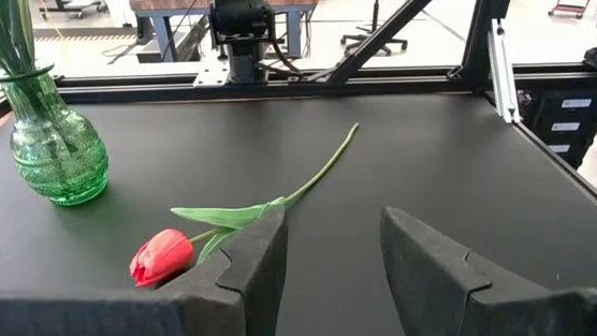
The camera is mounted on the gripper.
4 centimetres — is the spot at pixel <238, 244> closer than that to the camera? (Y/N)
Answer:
N
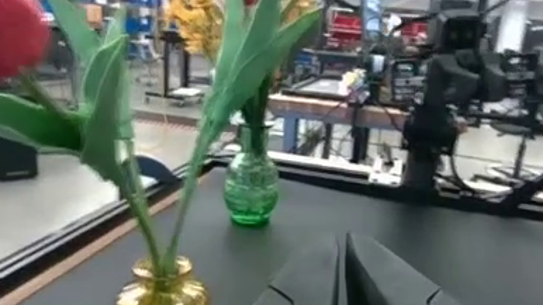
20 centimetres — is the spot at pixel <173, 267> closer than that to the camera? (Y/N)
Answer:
N
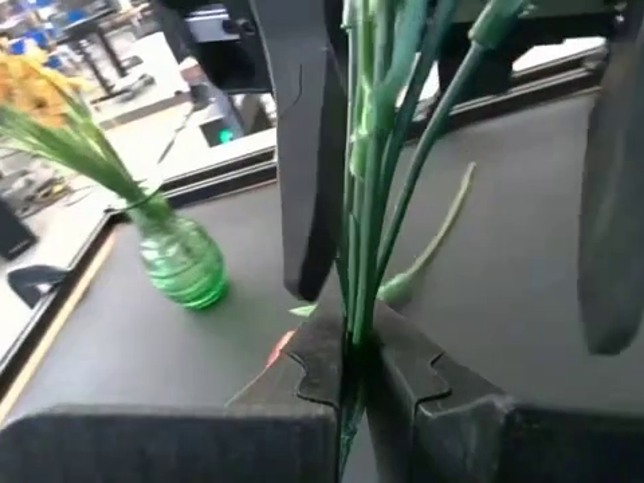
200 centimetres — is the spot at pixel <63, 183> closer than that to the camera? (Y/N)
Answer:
N
